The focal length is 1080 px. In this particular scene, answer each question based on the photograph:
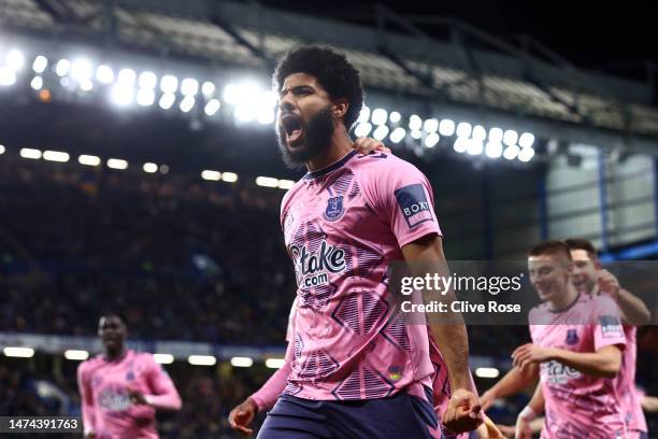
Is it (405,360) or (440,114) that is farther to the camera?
(440,114)

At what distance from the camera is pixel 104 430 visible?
9.44 metres

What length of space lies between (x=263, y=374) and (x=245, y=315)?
2175 millimetres

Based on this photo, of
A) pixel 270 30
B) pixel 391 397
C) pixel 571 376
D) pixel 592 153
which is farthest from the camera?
pixel 592 153

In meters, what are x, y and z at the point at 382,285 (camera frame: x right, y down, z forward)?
(0.18, 0.23, 3.75)

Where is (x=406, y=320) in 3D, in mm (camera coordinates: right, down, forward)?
(270, 348, 3736)

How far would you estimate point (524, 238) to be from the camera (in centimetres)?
3759

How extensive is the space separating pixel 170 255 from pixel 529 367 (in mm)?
29307

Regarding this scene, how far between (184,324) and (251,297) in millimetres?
3911

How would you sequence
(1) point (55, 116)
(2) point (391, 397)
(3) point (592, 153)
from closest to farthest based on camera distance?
(2) point (391, 397) < (1) point (55, 116) < (3) point (592, 153)

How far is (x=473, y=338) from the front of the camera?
3253cm

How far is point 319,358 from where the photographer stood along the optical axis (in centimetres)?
374

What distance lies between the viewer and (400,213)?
3648 mm

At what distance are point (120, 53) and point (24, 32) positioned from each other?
79.0 inches

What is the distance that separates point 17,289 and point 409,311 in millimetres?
25773

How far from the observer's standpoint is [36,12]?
21.6 meters

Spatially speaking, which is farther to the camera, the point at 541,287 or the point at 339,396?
the point at 541,287

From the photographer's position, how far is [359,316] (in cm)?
372

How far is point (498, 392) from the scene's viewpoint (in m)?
6.82

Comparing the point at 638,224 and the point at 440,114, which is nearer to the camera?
the point at 440,114

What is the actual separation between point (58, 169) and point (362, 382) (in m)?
31.9

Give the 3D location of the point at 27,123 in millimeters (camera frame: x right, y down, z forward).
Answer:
(-8458, -2699, 30281)

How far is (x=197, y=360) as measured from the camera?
29.6 metres
